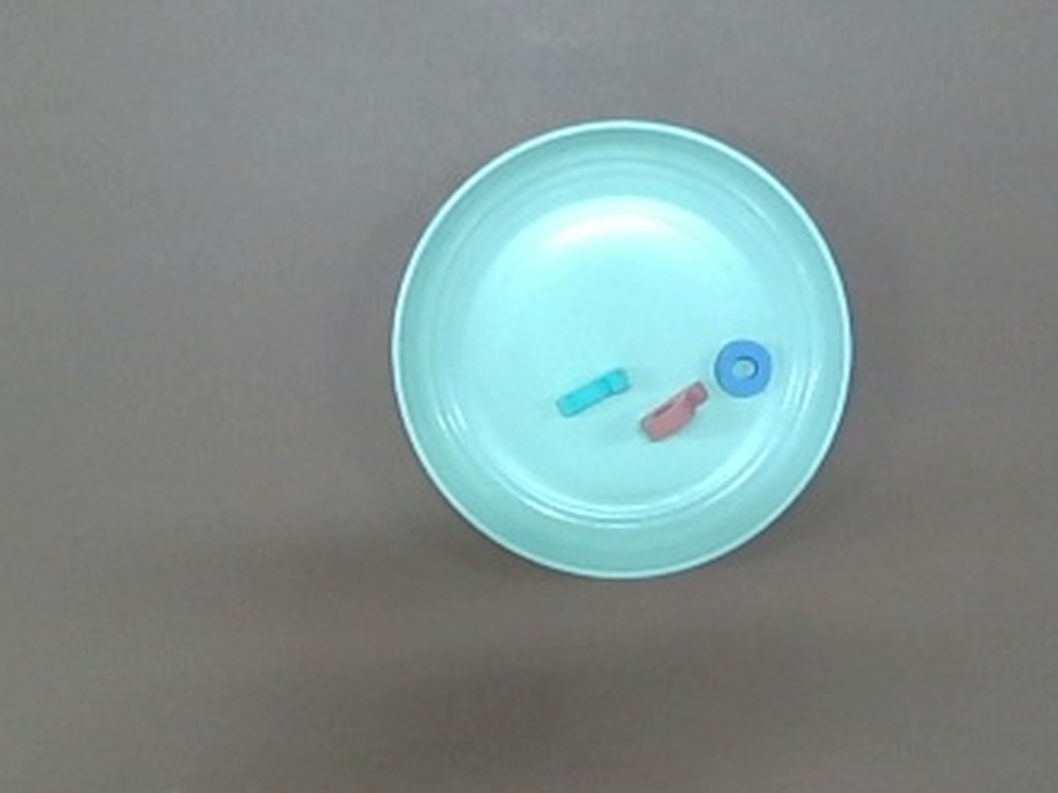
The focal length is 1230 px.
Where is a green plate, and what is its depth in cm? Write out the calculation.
Location: (620, 244)
Edges: (461, 189), (782, 511)
Apparent span = sqrt((782 - 461)^2 + (511 - 189)^2) = 455 px
Real span: about 19.7 cm
Depth = focal length * real span / apparent span = 1230 * 19.7 / 455 = 53.3 cm
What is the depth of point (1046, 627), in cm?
57.3
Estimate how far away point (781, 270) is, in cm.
53.5
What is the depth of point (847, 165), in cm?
54.1
